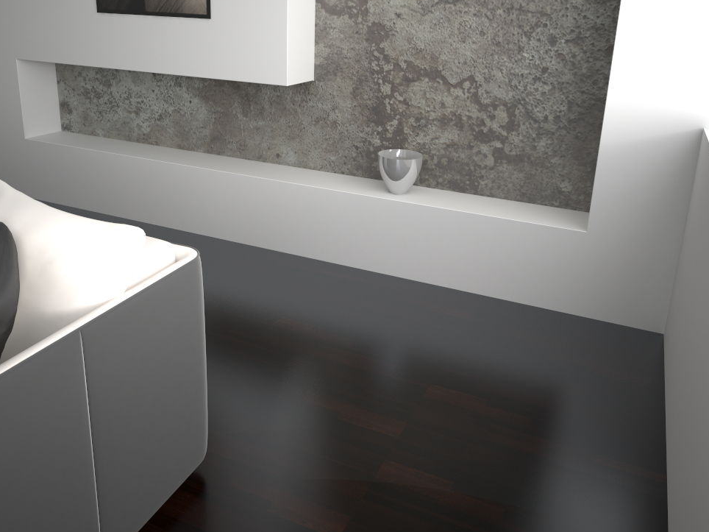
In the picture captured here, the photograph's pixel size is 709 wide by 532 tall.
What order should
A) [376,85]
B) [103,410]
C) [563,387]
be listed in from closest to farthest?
[103,410] → [563,387] → [376,85]

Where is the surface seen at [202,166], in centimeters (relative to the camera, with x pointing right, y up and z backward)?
(-82, 54, -347)

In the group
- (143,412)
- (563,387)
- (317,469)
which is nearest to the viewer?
(143,412)

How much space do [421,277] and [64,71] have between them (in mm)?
2646

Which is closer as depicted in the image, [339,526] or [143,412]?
[143,412]

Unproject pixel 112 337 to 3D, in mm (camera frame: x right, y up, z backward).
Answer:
(-510, -148, -1386)

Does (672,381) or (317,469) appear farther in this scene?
(672,381)

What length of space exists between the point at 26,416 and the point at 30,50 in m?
3.17

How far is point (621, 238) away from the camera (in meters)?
2.68

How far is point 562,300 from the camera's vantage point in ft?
9.45

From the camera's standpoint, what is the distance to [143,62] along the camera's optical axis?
3357 millimetres

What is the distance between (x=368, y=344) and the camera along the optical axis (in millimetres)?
2586

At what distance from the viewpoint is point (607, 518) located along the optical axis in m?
1.82

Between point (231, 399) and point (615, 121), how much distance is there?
179 cm

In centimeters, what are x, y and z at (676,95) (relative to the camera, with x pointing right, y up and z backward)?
(122, 64, -240)

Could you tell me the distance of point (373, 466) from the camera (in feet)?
6.43

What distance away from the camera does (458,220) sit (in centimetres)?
294

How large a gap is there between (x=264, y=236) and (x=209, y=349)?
3.39ft

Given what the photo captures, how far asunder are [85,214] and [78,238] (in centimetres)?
262

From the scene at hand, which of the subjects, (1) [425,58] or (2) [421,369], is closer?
(2) [421,369]

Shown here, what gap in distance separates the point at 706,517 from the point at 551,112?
1.97 metres

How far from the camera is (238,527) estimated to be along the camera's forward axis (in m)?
1.74

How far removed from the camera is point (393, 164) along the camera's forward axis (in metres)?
3.00
